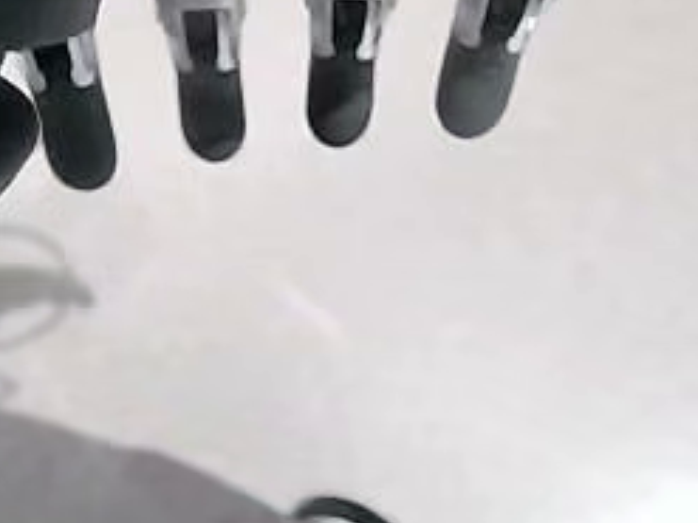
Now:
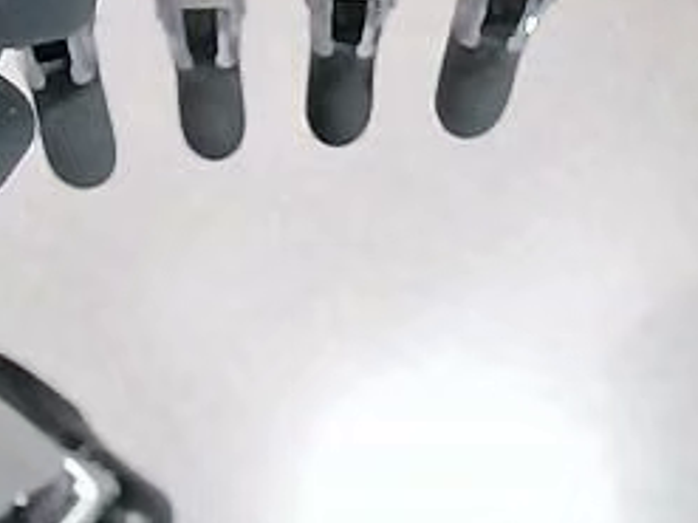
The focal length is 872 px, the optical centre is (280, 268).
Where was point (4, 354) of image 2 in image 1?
[375, 496]
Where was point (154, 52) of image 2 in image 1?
[540, 182]
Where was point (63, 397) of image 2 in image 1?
out of view
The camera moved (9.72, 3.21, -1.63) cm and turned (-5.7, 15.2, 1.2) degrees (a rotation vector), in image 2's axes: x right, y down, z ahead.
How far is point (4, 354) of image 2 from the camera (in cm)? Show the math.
In image 1: (375, 496)
Lens distortion: small
Corrected for the turn = (375, 496) rotated by (5.7, -15.2, -1.2) degrees = (146, 406)
Shift in x = 146 − 4 = 142 px
Pixels from centre = 146 − 280 = -134 px
Depth = (focal length × move right − pixels from centre × move ahead) ÷ shift = (872 × 9.72 − (-134) × (-1.63)) ÷ 142 = (8475.84 − 218.42) ÷ 142 = 8257.42 ÷ 142 = 58.2 cm
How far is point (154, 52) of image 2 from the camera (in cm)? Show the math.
In image 1: (540, 182)
Lens distortion: small
Corrected for the turn = (540, 182) rotated by (5.7, -15.2, -1.2) degrees = (300, 95)
Shift in x = 300 − 154 = 146 px
Pixels from centre = 300 − 280 = 20 px
Depth = (focal length × move right − pixels from centre × move ahead) ÷ shift = (872 × 9.72 − 20 × (-1.63)) ÷ 146 = (8475.84 − (-32.6)) ÷ 146 = 8508.44 ÷ 146 = 58.3 cm
